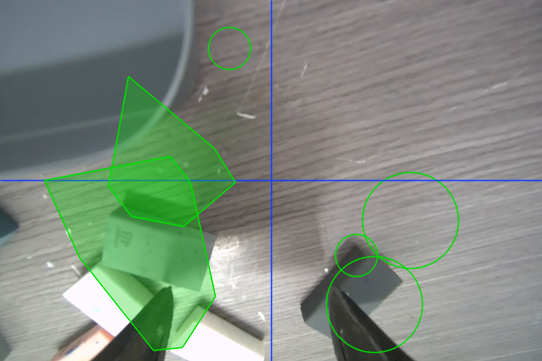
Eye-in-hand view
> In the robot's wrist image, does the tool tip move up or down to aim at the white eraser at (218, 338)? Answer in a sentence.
Seen from the hand camera, aiming at the white eraser at (218, 338) calls for a shift down.
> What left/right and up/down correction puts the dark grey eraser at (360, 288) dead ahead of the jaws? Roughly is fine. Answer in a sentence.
Aligning the claw with the dark grey eraser at (360, 288) in the tool frame takes 5 cm right and 0 cm up.
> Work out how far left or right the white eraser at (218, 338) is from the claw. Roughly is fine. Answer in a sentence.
The left/right gap between the gripper fingers and the white eraser at (218, 338) measures 2 cm left.
